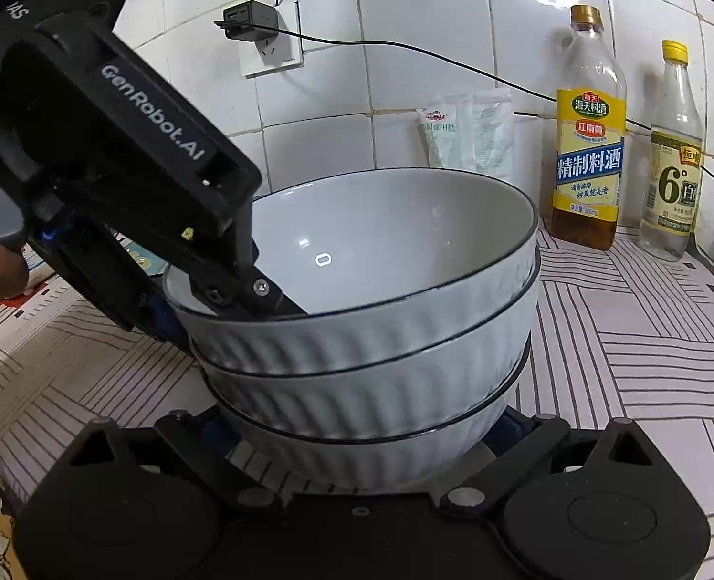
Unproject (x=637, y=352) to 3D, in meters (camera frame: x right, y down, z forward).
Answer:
(0.179, 0.036, 0.169)

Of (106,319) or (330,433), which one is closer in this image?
(330,433)

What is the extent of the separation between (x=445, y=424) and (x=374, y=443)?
1.6 cm

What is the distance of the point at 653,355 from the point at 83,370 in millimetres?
403

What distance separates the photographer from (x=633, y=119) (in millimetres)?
290

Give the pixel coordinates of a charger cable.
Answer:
(405, 46)

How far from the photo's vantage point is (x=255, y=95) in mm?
415

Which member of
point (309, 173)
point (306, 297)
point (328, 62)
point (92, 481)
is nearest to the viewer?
point (92, 481)

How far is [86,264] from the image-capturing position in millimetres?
107

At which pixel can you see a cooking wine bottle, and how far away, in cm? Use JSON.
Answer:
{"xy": [587, 142], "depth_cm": 26.9}

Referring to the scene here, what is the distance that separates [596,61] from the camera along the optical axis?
23.4cm

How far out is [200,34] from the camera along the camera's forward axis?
1.234 ft

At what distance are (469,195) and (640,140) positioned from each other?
38.5 centimetres

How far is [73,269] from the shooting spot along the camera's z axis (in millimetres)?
107

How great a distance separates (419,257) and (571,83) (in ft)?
1.070

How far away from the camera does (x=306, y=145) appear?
1.432 ft

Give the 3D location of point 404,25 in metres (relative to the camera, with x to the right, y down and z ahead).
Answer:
(0.054, -0.313, 0.324)

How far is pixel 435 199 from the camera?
5.26 inches

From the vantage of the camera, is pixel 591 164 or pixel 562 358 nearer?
pixel 562 358

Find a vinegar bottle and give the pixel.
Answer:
[672,160]
